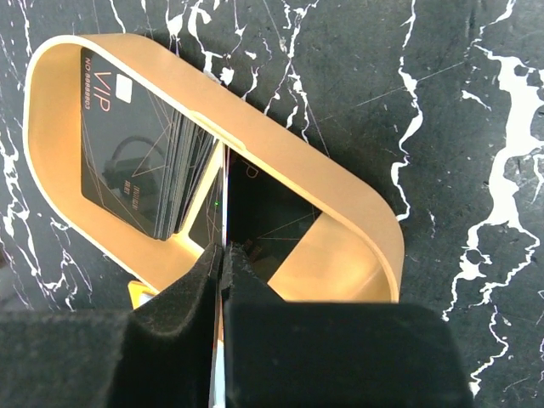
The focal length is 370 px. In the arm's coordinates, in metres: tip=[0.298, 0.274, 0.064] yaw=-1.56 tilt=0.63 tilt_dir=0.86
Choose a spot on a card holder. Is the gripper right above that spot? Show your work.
Card holder: pixel (342, 263)
Going straight down, the gripper lands at: (261, 213)
Gap right in the picture ~ 0.040 m
Gap up in the picture ~ -0.021 m
Picture right, in the arm's axes = (cos(yaw), sin(yaw)) = (cos(-1.56), sin(-1.56)) = (0.011, -1.000)
Picture up, in the arm's axes = (-sin(yaw), cos(yaw)) = (1.000, 0.011)
Move = gap right * picture right + gap up * picture up = 0.040 * (0.011, -1.000) + (-0.021) * (1.000, 0.011) = (-0.021, -0.040) m
Target = tip + move = (0.298, 0.274) + (-0.021, -0.040) = (0.277, 0.234) m
Distance to move = sqrt((-0.021)**2 + (-0.040)**2) = 0.045 m
Lined up (within 0.02 m)? 0.045 >= 0.02, so no
